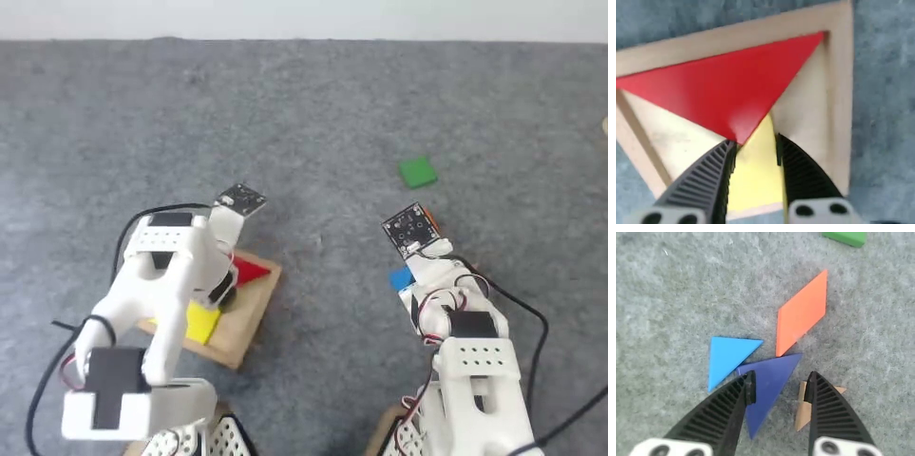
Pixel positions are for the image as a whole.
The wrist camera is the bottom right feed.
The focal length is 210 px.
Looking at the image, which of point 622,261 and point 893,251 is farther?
point 893,251

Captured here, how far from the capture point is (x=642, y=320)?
13.1cm

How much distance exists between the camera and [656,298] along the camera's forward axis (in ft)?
0.439

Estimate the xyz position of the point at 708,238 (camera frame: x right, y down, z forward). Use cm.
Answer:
(-4.2, -7.2, 14.4)

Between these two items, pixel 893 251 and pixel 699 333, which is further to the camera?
pixel 893 251

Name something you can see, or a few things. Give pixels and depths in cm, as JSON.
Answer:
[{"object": "orange parallelogram", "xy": [801, 313], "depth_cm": 15.4}, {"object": "dark blue triangle", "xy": [767, 381], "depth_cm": 14.3}, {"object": "light blue triangle", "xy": [725, 358], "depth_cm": 13.6}]

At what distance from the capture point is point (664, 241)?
0.137 meters

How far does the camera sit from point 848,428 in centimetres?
8.6

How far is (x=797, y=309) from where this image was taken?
0.503ft

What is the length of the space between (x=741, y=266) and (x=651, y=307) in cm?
6.5

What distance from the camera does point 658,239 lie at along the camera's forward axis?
0.446 ft

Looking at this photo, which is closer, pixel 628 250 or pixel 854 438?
pixel 854 438

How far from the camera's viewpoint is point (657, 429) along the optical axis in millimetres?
130

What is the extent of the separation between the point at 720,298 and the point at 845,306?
9.9cm

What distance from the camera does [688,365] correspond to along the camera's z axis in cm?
13.7

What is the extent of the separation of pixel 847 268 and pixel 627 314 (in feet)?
0.540

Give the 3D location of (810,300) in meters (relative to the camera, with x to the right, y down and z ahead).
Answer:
(0.030, -0.033, 0.156)

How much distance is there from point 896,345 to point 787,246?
0.125 meters
